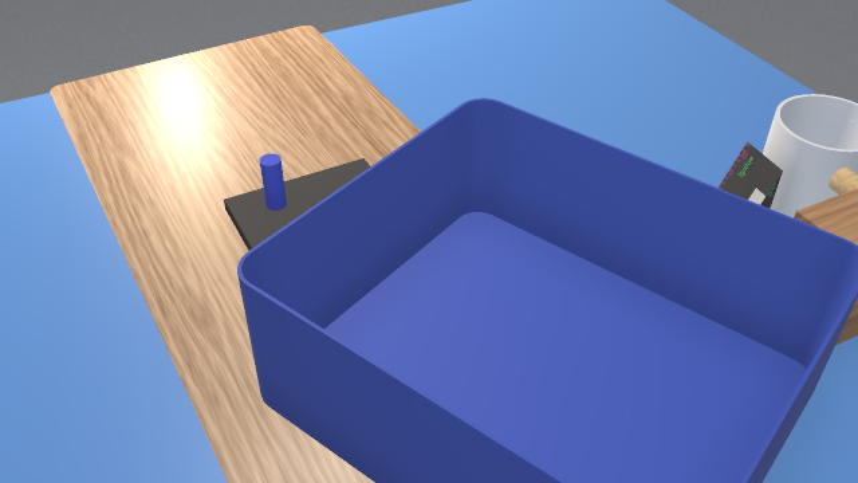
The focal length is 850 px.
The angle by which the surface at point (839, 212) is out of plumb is 90°.
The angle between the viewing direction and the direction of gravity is 49°.
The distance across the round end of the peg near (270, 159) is 17 mm.
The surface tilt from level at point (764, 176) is 68°.
